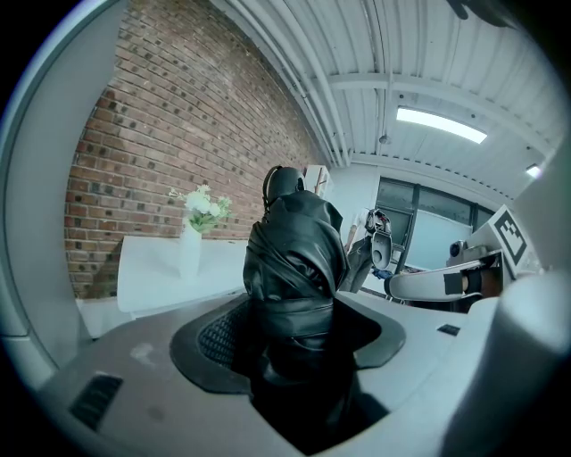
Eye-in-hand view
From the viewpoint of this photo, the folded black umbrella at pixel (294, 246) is 0.085 metres away.
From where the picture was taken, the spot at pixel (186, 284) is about 0.363 metres away.
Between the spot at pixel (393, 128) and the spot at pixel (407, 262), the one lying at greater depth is the spot at pixel (407, 262).
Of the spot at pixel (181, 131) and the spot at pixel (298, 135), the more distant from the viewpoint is the spot at pixel (298, 135).
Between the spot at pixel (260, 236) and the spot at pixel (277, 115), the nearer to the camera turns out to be the spot at pixel (260, 236).
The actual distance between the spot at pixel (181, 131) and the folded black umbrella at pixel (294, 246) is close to 0.978 metres.
